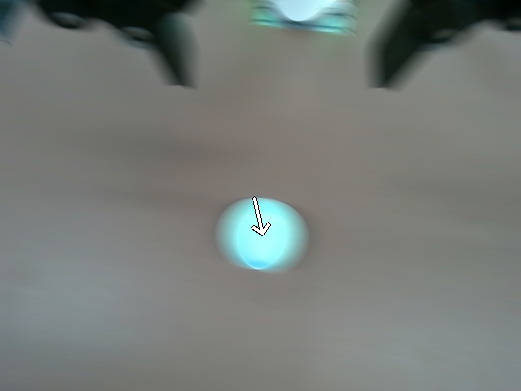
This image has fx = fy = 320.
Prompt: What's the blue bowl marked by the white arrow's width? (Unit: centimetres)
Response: The estimated width of the blue bowl marked by the white arrow is 12.4 cm.

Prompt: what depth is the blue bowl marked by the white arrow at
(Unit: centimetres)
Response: The camera is separated from the blue bowl marked by the white arrow by 55.9 cm.

